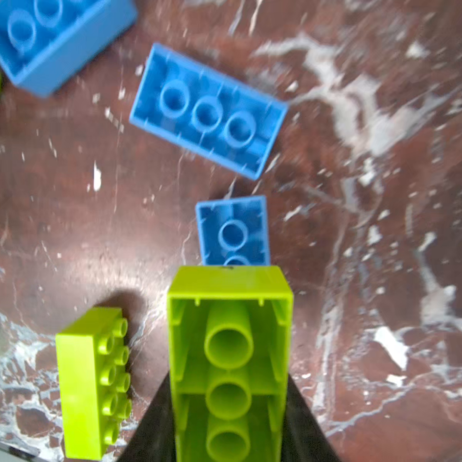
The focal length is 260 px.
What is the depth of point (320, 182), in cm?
14.0
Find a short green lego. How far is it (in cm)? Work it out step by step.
Location: (91, 350)
Endpoints: (60, 385), (130, 381)
Span in pixels = sqrt((130 - 60)^2 + (385 - 381)^2) = 70 px
Real span ≈ 3.6 cm
Distance from the camera = focal length * real span / span in pixels = 260 * 3.6 / 70 = 13.4 cm
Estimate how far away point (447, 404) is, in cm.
15.1
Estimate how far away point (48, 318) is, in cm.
16.1
